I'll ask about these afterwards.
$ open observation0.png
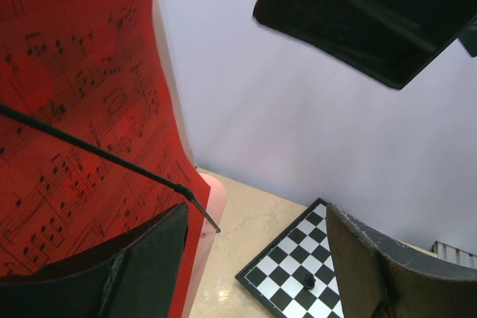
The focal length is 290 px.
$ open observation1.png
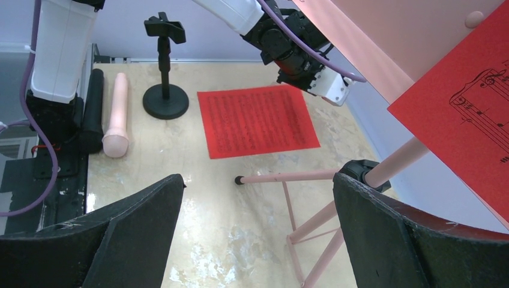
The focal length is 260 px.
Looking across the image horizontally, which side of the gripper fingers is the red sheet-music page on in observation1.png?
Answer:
right
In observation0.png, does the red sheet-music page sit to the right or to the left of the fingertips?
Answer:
left
